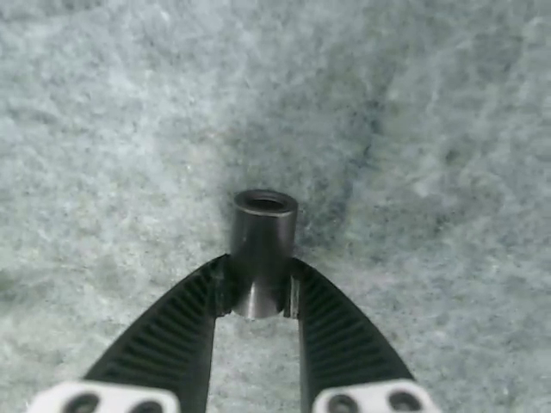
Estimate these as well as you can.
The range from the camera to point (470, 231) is 12 centimetres.
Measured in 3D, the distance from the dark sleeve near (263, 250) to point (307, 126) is 4 centimetres.
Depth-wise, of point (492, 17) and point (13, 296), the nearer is point (492, 17).
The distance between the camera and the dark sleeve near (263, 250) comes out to 11 centimetres.
